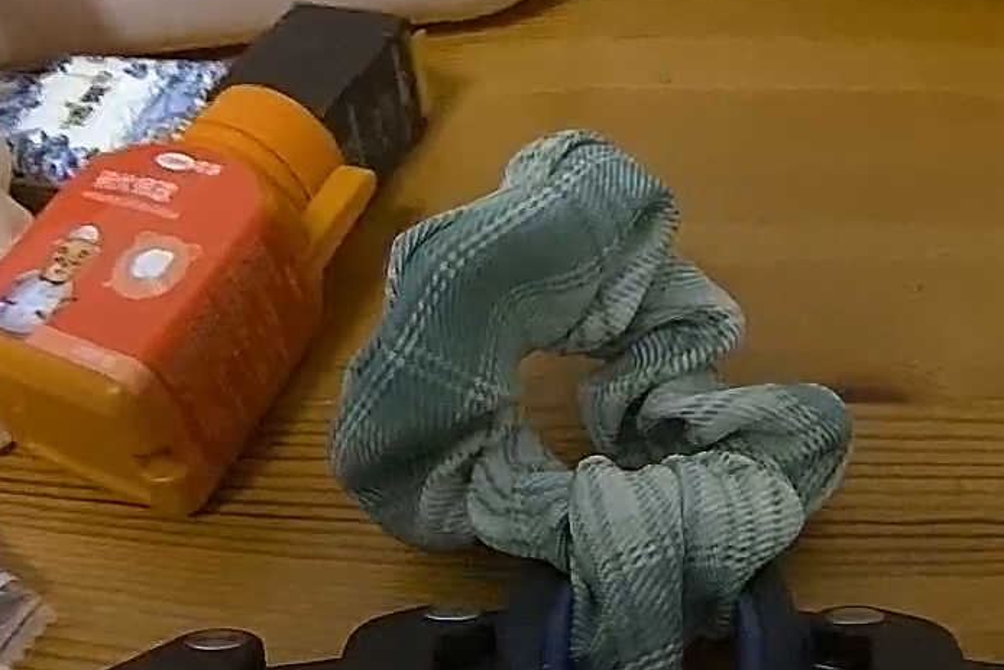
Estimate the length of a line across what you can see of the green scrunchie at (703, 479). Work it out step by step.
Physical span ≈ 5.9 cm
Edges: (394, 243), (761, 566)
Span in the image = √((761 − 394)² + (566 − 243)²) = 489 px
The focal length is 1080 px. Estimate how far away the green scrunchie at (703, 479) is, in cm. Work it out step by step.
Distance from the camera = focal length × physical span ÷ span in the image = 1080 × 5.9 ÷ 489 = 13.0 cm
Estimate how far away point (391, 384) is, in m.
0.130
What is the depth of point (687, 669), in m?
0.164
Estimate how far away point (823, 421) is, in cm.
14.2
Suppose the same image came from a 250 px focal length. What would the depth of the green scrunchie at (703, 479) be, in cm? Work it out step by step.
Distance from the camera = focal length × physical span ÷ span in the image = 250 × 5.9 ÷ 489 = 3.0 cm
